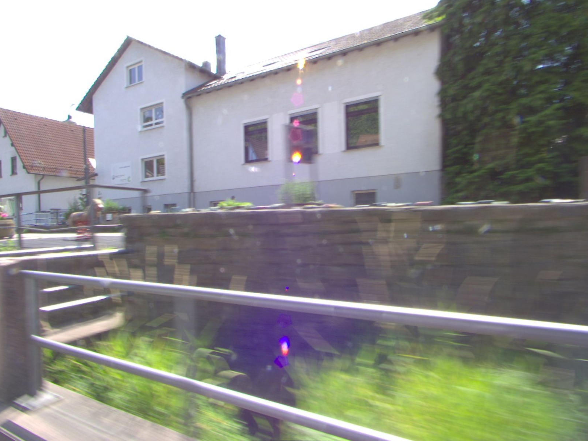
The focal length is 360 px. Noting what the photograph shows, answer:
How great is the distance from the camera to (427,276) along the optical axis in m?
3.83

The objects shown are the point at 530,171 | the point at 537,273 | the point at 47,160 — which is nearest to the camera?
the point at 537,273

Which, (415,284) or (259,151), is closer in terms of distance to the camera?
(415,284)

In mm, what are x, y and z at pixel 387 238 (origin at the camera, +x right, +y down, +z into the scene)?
(991, 187, 3846)

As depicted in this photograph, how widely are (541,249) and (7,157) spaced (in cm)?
3483

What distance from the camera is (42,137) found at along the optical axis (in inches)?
1093

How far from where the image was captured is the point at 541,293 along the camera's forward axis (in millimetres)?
3841

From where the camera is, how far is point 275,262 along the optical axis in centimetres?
410

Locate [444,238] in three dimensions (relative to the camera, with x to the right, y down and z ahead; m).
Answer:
(1.61, 0.18, 3.91)

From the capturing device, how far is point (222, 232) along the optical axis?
13.7 ft

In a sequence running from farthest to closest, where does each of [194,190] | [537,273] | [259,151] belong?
[259,151] > [194,190] > [537,273]

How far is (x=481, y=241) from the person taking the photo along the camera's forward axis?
12.7 feet

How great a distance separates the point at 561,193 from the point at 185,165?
15476 mm

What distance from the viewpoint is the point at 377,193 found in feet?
44.3

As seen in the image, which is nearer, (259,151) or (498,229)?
(498,229)

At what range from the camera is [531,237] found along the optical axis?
152 inches

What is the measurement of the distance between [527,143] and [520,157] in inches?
19.5

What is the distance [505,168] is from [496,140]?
2.75 ft

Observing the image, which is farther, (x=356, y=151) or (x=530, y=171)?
(x=356, y=151)

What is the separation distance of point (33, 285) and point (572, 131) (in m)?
12.5

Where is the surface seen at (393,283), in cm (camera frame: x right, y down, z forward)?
(108, 66, 394)

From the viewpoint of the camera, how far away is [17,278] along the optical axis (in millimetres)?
2873

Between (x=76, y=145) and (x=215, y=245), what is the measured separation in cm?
3155
